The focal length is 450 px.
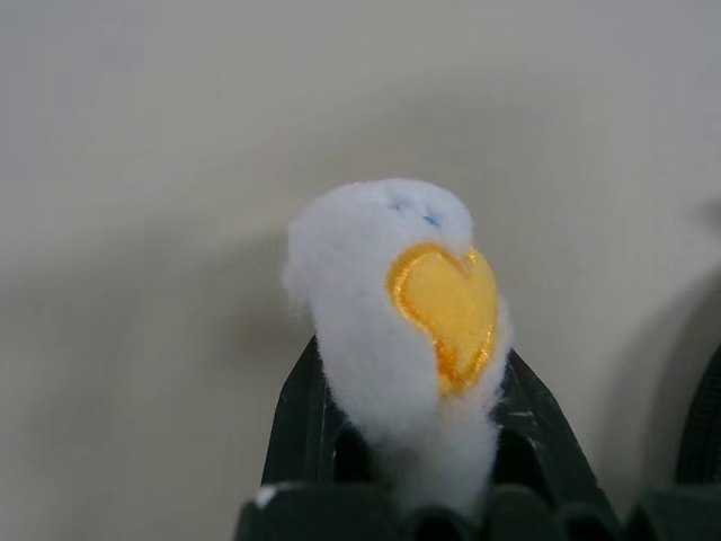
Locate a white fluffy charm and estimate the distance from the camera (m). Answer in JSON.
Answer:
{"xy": [411, 327], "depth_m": 0.061}

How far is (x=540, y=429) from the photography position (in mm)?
63

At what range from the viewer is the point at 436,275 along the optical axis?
6.7 cm

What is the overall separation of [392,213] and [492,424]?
0.04 meters

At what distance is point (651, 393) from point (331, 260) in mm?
97

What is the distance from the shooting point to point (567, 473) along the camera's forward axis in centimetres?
6.0

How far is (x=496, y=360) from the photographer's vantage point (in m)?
0.07

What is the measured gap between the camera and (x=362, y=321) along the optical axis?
0.208 feet

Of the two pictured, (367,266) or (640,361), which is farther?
(640,361)

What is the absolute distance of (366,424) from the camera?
63 mm

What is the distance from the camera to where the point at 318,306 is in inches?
2.74

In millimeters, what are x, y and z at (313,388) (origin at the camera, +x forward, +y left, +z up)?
(67, 7, -17)

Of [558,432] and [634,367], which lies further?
[634,367]

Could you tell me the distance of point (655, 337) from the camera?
11.9 cm

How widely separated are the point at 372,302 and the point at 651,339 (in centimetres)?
9.5

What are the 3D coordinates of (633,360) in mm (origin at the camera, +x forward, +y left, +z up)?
(117, -71, -23)
